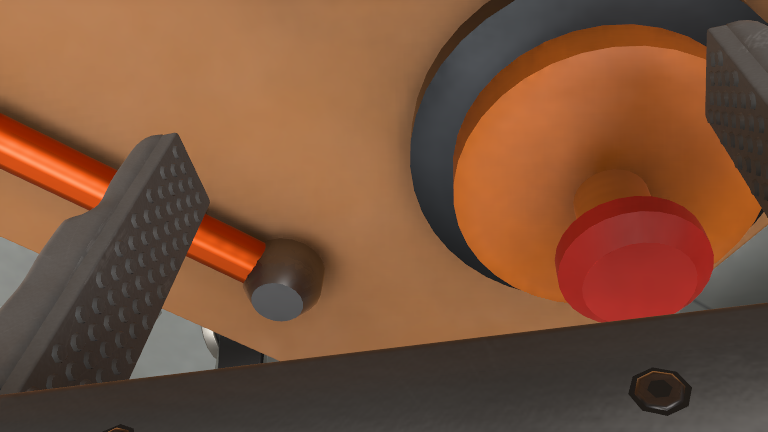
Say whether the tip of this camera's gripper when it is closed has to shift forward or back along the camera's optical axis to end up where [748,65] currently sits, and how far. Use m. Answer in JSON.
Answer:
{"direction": "back", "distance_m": 0.032}

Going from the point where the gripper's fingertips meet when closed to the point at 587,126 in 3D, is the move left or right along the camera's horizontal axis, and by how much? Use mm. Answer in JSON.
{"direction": "right", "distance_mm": 42}

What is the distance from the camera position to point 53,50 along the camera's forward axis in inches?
8.37

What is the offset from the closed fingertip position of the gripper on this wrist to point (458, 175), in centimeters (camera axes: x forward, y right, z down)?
(4.4, 1.0, 0.9)

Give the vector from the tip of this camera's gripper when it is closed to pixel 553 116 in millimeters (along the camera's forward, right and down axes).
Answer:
(27, 33, -5)

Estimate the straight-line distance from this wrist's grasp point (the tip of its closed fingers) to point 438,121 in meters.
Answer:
0.05

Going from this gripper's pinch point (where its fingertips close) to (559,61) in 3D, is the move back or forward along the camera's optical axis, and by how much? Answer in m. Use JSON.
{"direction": "forward", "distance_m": 0.023}

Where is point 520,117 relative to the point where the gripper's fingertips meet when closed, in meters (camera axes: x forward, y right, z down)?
(0.028, 0.025, -0.005)

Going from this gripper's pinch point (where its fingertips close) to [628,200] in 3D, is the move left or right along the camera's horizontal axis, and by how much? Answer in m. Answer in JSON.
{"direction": "right", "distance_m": 0.046}

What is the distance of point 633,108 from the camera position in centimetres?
17.6

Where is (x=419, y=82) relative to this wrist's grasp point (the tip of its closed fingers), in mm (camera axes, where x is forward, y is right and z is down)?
(59, 0, -20)

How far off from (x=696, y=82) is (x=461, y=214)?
0.07 metres

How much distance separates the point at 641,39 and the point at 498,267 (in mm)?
76

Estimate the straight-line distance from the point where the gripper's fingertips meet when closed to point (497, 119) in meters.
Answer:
0.04

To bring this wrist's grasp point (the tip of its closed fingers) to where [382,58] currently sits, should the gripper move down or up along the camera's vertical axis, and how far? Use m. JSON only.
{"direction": "up", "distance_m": 0.027}

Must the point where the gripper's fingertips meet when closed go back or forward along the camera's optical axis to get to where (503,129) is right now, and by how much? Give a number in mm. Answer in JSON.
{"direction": "forward", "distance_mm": 31}

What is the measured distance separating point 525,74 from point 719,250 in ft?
0.26

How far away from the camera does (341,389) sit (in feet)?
0.22

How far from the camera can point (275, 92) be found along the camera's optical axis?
0.708 feet

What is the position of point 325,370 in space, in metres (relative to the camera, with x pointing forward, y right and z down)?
(0.068, -0.006, 0.015)
